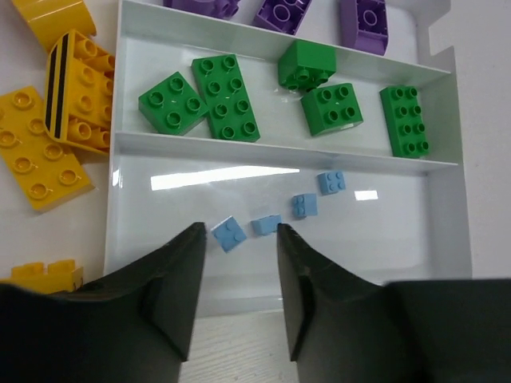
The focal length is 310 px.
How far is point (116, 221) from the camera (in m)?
0.196
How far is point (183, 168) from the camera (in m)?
0.213
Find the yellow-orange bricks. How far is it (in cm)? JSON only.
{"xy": [36, 155], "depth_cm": 16.9}
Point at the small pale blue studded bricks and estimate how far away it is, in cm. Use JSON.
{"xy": [303, 204], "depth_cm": 22.4}
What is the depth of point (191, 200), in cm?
21.2
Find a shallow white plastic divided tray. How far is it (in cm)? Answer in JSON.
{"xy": [462, 200], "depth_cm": 25.2}
